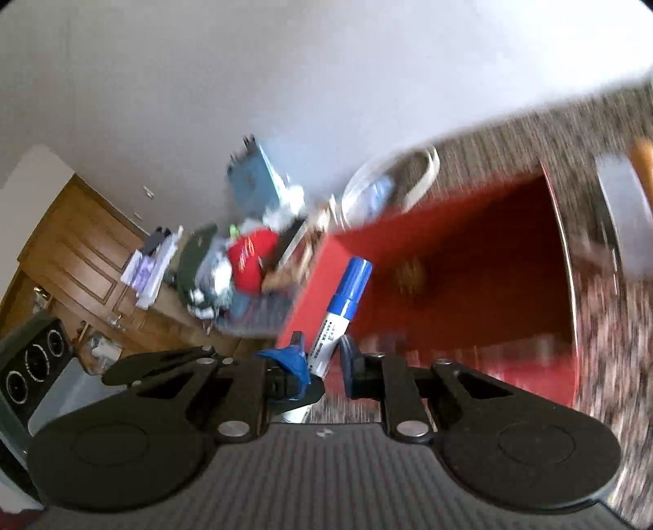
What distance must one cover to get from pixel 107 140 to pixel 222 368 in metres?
1.701

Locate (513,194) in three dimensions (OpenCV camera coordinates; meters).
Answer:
(0.183, -0.070, 0.252)

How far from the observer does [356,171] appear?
79.9 centimetres

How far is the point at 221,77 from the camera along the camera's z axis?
67.6cm

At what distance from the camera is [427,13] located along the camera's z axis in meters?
0.377

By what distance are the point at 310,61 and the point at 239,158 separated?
0.429 metres

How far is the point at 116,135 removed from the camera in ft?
3.649

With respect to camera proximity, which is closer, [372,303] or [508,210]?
[508,210]

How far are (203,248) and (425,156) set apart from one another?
618 millimetres

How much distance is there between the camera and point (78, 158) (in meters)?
1.539

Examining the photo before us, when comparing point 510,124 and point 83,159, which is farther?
point 83,159

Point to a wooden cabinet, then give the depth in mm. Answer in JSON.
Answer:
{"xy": [78, 249], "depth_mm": 1818}

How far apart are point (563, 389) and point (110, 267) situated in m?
2.624

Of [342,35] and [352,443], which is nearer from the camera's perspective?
[352,443]

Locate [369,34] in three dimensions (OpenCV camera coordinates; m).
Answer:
(0.084, -0.450, 0.461)

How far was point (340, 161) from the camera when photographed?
0.795 meters

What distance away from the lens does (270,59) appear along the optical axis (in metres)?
0.587

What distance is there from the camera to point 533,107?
43.0 cm
